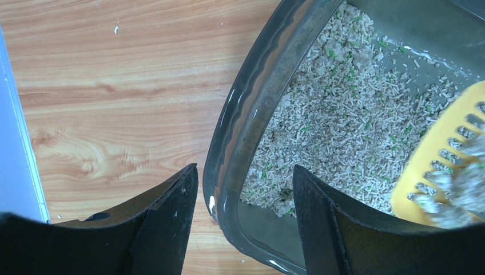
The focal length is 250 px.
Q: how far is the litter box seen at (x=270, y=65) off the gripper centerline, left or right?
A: 1.5 cm right.
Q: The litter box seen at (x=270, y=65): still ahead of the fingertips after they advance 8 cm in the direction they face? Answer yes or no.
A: No.
